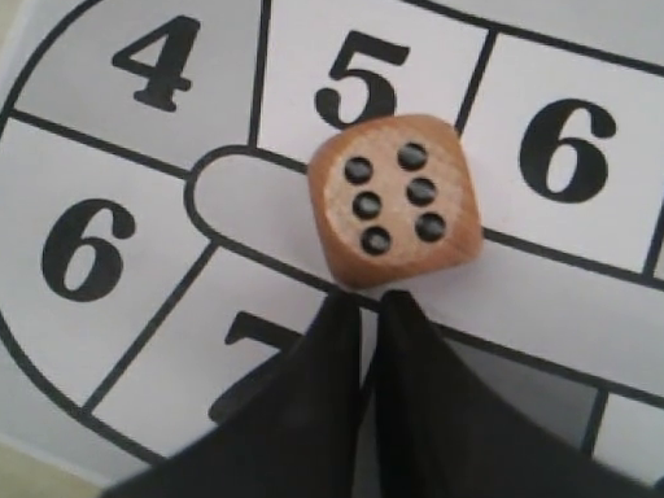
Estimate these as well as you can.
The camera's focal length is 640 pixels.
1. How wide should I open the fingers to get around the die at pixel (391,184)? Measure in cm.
2.9cm
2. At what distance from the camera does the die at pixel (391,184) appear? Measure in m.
0.114m
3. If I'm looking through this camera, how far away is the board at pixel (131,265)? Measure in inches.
5.7in
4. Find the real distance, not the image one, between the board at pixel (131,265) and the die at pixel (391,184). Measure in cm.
6.7cm
